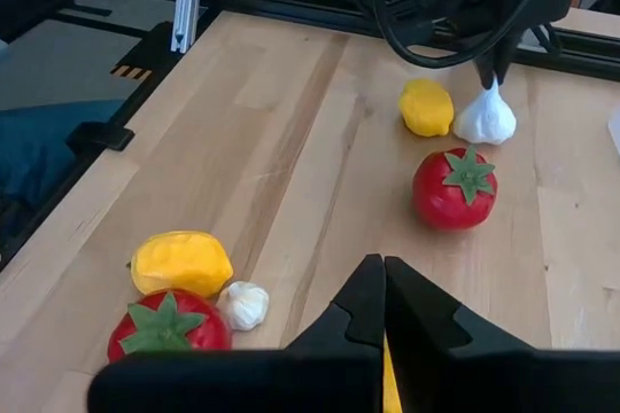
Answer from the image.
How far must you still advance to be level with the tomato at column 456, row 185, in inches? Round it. Close to 7 in.
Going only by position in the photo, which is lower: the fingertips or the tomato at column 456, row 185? In the photo, the fingertips appear lower than the tomato at column 456, row 185.
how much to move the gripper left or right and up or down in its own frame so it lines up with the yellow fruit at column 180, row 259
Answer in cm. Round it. You'd move 12 cm left and 7 cm down.
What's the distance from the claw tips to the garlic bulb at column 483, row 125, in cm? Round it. Looks like 30 cm.
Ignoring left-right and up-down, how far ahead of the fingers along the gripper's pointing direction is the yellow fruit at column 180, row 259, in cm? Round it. Around 13 cm forward.
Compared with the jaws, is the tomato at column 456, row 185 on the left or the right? For the tomato at column 456, row 185, it's right.
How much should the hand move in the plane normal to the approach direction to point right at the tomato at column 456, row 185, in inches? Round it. Move the gripper 3 in right and 1 in down.
